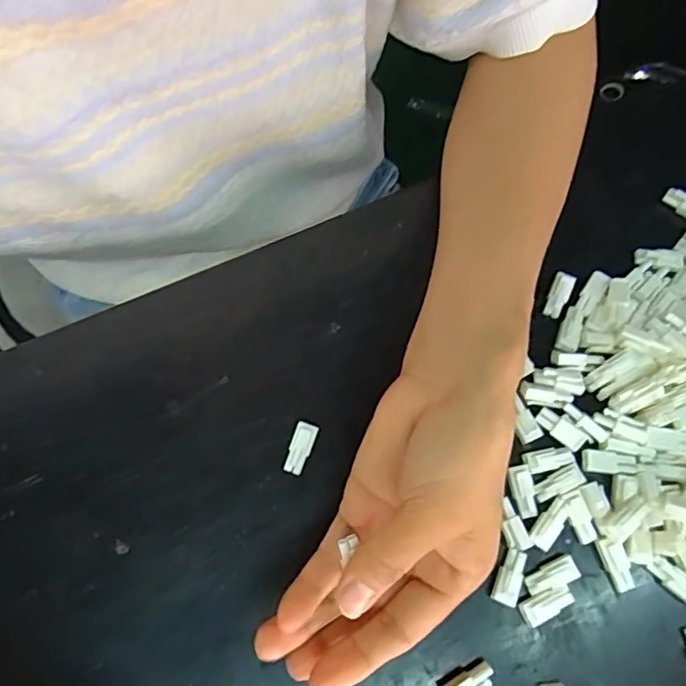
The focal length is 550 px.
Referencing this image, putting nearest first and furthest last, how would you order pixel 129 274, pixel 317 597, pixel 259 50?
pixel 317 597, pixel 259 50, pixel 129 274

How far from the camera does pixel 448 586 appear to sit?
22.7 centimetres

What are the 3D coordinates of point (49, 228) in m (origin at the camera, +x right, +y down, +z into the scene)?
(-0.164, -0.064, 0.308)

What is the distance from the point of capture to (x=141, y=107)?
0.251m

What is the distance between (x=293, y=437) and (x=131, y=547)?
0.094 metres

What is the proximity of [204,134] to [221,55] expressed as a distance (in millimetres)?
49

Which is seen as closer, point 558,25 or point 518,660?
point 518,660

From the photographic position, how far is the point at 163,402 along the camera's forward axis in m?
0.289

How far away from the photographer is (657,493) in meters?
0.269

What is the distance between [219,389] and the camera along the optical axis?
290mm

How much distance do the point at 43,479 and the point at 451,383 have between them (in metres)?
0.207

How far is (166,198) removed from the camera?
0.976 ft

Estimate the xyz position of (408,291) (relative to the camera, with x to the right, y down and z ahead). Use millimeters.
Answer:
(37, -29, 307)

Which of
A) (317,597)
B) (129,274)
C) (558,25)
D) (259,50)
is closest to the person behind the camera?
(317,597)

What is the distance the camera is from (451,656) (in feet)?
0.841

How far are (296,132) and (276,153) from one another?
0.020 metres

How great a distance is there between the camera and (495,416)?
21.7 cm

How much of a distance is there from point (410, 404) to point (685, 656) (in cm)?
18.1

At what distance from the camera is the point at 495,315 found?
23.7 cm

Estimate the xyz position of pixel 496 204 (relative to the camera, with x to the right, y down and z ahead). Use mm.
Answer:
(76, -69, 274)

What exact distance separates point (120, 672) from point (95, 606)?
0.031 m

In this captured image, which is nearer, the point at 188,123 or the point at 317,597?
the point at 317,597
